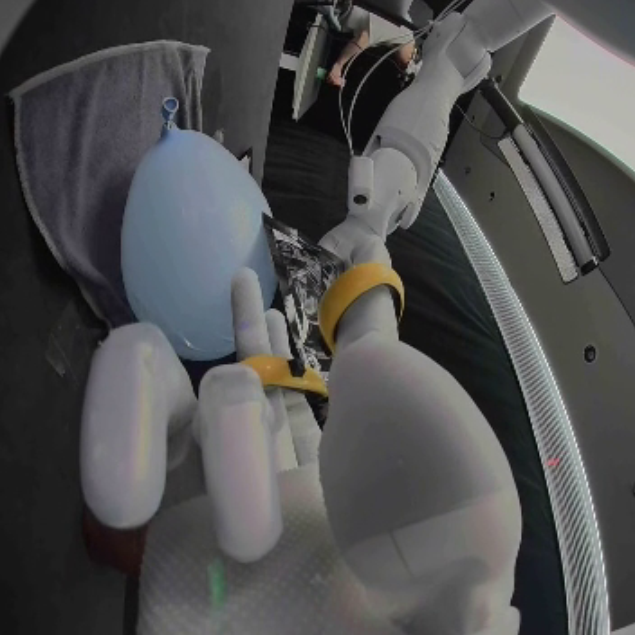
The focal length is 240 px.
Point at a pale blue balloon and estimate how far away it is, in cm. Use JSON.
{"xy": [192, 213], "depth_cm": 15.4}
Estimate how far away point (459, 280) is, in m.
1.674
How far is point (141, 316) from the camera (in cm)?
16.7
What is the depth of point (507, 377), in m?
1.394
